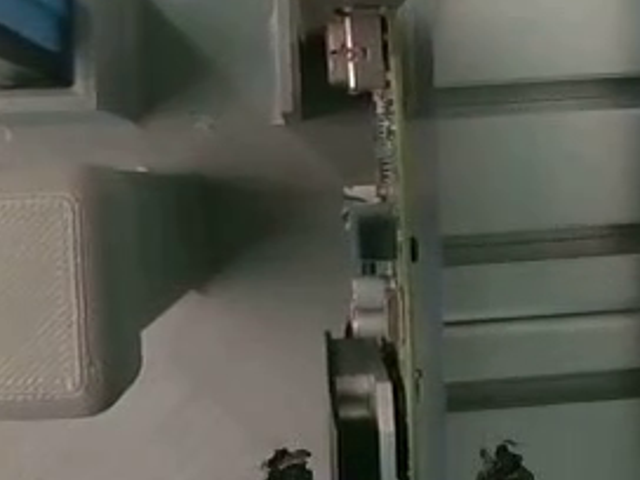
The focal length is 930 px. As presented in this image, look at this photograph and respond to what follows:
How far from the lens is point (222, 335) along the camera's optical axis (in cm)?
24.5

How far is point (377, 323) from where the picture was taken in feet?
0.570

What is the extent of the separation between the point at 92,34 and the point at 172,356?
0.087 meters

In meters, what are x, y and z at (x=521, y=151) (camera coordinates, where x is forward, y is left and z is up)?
(0.248, -0.054, 0.024)

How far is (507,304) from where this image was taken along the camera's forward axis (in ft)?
0.822

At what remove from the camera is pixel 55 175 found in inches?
4.06

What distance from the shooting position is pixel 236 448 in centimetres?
24.8

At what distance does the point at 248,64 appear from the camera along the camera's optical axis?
241 mm

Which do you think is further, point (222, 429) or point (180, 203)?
point (222, 429)

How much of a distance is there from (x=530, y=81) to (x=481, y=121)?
0.67 inches

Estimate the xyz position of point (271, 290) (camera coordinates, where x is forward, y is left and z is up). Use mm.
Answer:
(245, 12, -13)

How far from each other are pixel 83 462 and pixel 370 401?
0.109 metres

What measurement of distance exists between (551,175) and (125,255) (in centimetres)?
16.2

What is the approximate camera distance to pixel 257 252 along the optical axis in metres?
0.244

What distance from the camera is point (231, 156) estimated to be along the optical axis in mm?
242

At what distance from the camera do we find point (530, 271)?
0.819ft

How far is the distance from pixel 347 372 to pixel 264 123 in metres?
0.089

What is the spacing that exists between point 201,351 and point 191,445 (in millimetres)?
25

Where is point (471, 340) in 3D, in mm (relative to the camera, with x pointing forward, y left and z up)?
(251, -41, -27)

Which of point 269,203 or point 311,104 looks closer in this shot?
point 311,104
